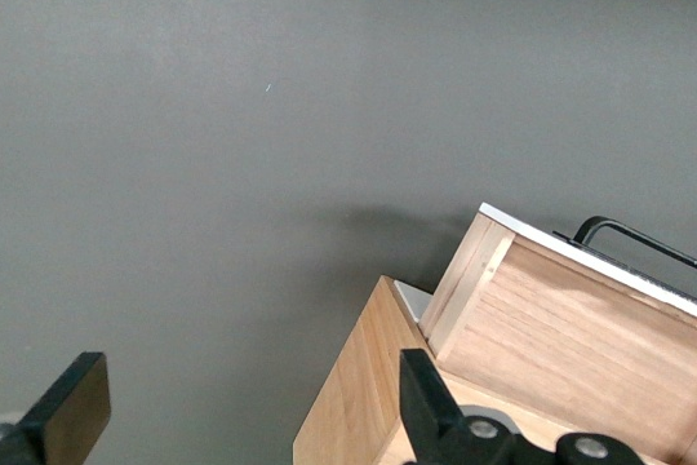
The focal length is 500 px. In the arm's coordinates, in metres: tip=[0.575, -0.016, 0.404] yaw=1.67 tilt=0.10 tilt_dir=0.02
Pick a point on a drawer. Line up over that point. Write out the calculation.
Drawer: at (576, 318)
Where the gripper would land: (281, 180)
Offset right in the picture ≈ 0.280 m
Offset up in the picture ≈ -0.118 m
Picture right, in the arm's axes = (cos(yaw), sin(yaw)) = (cos(1.67), sin(1.67)) = (-0.099, 0.995)
Picture up, in the arm's axes = (-sin(yaw), cos(yaw)) = (-0.995, -0.099)
Move = offset right · picture right + offset up · picture up = 0.280 · (-0.099, 0.995) + (-0.118) · (-0.995, -0.099) = (0.090, 0.290) m
New position = tip + move = (0.575, -0.016) + (0.090, 0.290) = (0.665, 0.274) m
Distance to move = √(0.090² + 0.290²) = 0.304 m
Lined up before the move (within 0.02 m)? 0.304 ≥ 0.02, so no
